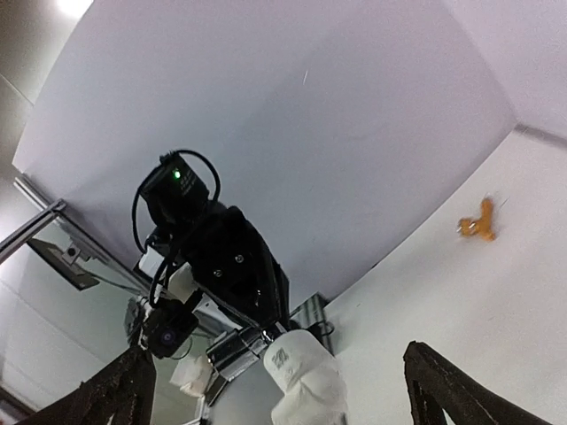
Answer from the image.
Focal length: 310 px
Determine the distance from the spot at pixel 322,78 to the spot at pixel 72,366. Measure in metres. 2.19
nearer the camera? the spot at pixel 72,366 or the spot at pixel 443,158 spot at pixel 443,158
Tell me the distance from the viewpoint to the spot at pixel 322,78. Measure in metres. 0.60
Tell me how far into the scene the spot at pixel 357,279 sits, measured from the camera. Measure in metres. 0.81
